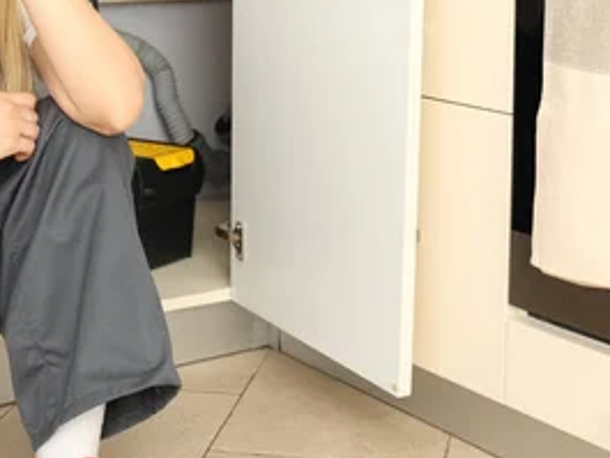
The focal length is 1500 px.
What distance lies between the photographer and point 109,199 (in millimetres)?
1615

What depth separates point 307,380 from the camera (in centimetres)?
219

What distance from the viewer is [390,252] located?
1796mm

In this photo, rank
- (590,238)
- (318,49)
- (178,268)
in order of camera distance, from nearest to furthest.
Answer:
(590,238), (318,49), (178,268)

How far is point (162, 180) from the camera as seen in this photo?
2222 millimetres

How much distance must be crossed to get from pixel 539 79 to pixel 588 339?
0.30 meters

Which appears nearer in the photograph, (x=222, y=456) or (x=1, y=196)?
(x=1, y=196)

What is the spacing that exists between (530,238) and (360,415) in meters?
0.47

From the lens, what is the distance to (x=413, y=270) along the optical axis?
1773 mm

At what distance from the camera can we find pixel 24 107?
5.23 feet

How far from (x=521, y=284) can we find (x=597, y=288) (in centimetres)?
12

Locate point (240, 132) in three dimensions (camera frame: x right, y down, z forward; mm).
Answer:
(-90, -135, 2083)

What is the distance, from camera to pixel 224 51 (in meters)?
2.68

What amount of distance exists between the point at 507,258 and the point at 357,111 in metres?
0.25

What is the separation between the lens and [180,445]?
1.96 meters

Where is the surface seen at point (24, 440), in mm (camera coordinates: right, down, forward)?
(-366, 275, 1969)

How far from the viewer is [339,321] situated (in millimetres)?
1924

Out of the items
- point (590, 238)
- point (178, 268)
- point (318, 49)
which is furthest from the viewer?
point (178, 268)

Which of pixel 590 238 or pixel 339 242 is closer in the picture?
pixel 590 238

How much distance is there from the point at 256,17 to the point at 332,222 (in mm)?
303

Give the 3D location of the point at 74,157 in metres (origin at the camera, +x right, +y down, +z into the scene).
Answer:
(-0.25, -0.08, 1.61)

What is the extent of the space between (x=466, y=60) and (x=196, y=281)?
0.62 metres
